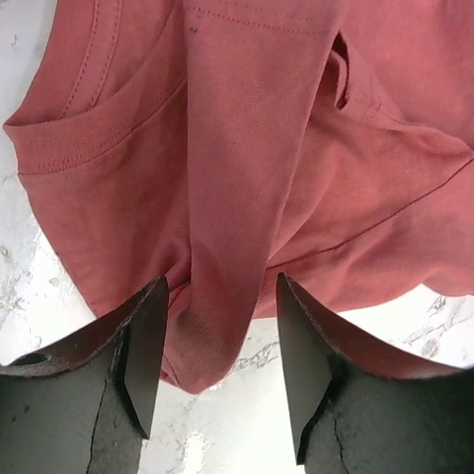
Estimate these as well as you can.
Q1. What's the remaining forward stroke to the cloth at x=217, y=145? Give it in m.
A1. 0.042 m

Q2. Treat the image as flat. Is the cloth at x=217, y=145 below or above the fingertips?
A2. above

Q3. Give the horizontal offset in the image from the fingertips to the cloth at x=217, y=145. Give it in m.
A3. left by 0.001 m

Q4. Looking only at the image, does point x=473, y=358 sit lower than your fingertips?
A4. yes

